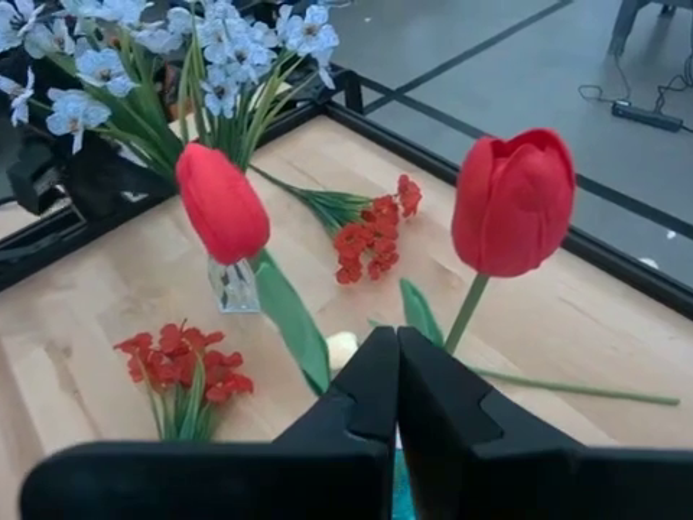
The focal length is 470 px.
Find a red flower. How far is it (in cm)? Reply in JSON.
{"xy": [514, 192], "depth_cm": 12.6}
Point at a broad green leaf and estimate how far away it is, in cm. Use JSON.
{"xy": [417, 312], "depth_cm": 18.3}
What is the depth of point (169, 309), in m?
0.531
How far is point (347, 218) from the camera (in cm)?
56.9
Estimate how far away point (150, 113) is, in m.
0.394
